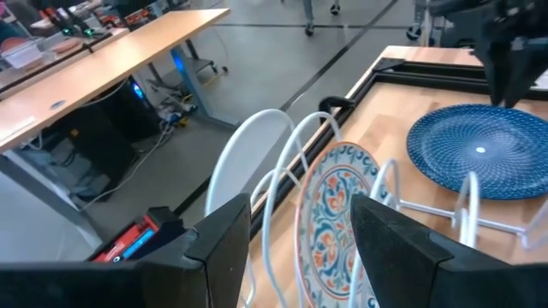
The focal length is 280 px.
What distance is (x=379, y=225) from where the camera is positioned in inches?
3.20

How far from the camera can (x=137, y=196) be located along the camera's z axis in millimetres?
1917

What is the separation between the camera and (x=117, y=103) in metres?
2.182

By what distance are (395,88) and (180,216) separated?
1.448 meters

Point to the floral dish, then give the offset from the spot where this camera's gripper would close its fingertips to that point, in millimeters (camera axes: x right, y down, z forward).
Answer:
[330,213], offset (46, 40, 179)

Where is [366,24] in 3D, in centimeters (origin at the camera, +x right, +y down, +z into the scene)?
(93.2, -137.6, 286.7)

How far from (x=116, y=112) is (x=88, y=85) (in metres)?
0.831

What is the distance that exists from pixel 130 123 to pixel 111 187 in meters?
0.572

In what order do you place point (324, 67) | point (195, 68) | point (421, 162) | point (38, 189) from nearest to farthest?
1. point (421, 162)
2. point (38, 189)
3. point (324, 67)
4. point (195, 68)

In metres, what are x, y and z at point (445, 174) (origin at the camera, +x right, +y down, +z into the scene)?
(0.264, 0.028, 0.430)

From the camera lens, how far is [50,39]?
2010 mm

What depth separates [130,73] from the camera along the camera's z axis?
1470 mm

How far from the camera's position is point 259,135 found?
29.7 cm

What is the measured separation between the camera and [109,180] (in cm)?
201.9

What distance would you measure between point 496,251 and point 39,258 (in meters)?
2.240

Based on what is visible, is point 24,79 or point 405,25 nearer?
point 24,79

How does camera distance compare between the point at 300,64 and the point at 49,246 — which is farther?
the point at 300,64

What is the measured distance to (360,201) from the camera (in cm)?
9.7
